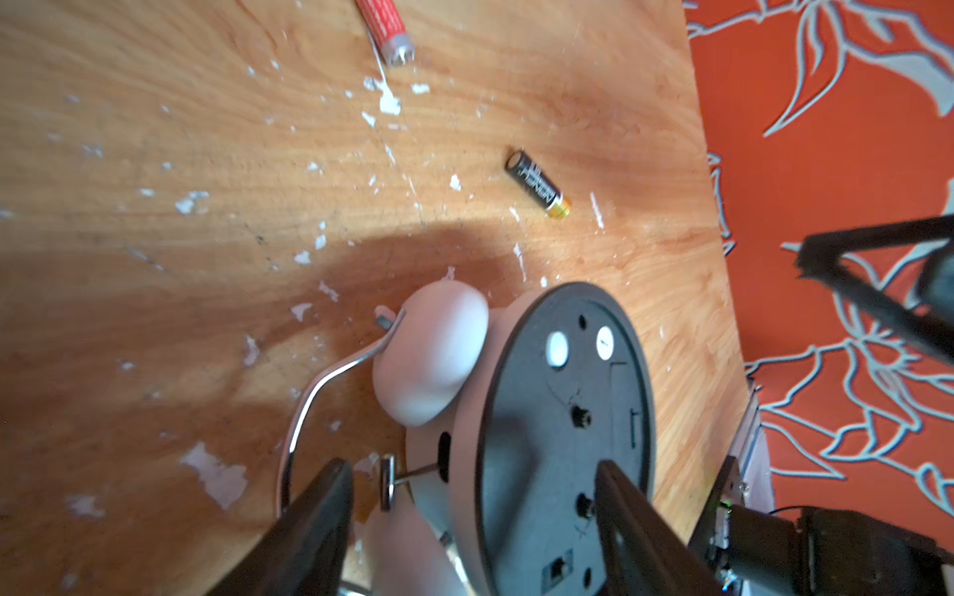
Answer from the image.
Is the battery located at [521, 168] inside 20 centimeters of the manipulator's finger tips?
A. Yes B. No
A
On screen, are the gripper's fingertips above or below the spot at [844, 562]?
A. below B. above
B
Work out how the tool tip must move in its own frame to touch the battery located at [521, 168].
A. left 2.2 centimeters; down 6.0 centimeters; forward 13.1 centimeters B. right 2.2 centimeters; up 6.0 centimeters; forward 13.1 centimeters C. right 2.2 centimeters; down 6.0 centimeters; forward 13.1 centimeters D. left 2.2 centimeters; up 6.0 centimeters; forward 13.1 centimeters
B
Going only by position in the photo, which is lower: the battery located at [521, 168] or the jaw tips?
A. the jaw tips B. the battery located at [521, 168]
A
